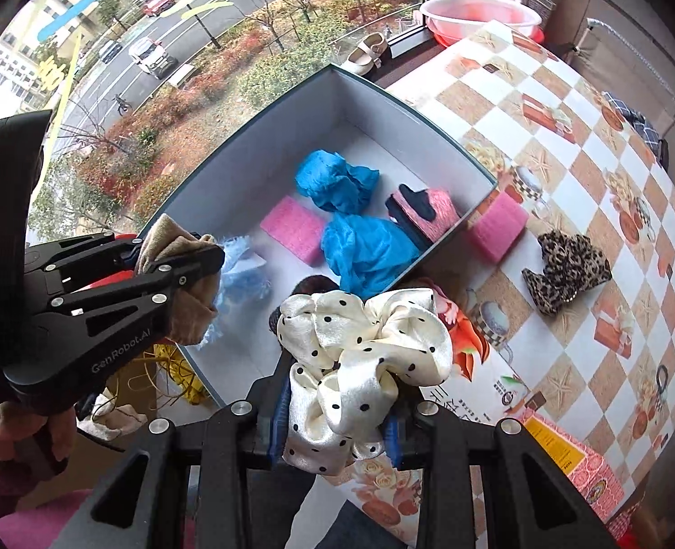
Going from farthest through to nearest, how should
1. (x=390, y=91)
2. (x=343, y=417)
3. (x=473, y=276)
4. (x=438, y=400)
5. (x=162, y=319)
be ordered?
(x=390, y=91) > (x=473, y=276) > (x=438, y=400) > (x=162, y=319) > (x=343, y=417)

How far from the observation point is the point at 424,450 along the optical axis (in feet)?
0.209

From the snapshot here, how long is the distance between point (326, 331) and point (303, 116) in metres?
0.269

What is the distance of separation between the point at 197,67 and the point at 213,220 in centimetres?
272.0

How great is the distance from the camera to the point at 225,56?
1.782 meters

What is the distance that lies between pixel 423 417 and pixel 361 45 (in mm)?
993

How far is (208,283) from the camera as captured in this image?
0.169m

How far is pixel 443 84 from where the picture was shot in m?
0.308

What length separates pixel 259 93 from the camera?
1612 millimetres

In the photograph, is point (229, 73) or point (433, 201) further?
point (229, 73)

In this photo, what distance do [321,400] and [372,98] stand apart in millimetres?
267

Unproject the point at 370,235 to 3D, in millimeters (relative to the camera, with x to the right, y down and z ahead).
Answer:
(29, -34, 242)

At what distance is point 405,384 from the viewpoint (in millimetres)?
88

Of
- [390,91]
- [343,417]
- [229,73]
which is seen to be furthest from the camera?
[229,73]

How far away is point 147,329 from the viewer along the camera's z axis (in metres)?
0.097

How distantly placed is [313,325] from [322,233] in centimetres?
19.6

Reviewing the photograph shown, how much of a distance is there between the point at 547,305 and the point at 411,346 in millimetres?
216

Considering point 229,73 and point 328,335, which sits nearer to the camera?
point 328,335

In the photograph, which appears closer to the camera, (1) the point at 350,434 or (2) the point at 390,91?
(1) the point at 350,434

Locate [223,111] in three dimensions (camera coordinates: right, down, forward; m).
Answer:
(-0.818, -1.189, 1.645)

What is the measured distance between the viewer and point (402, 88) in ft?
1.044

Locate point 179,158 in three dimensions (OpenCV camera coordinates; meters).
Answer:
(-1.128, -0.839, 1.649)

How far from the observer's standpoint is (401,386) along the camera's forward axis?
0.087 metres
